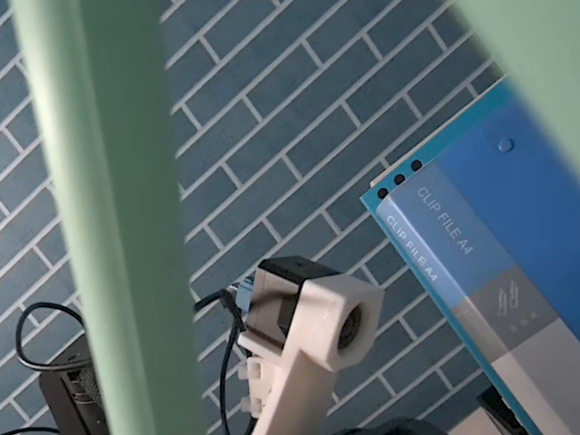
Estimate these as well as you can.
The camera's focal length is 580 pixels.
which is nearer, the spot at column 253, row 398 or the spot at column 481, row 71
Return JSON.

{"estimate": "spot at column 253, row 398"}

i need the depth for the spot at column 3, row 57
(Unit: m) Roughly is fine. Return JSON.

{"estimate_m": 0.70}

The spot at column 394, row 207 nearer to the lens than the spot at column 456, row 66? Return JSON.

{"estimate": true}

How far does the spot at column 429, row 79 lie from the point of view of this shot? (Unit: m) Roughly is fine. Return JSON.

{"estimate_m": 0.78}

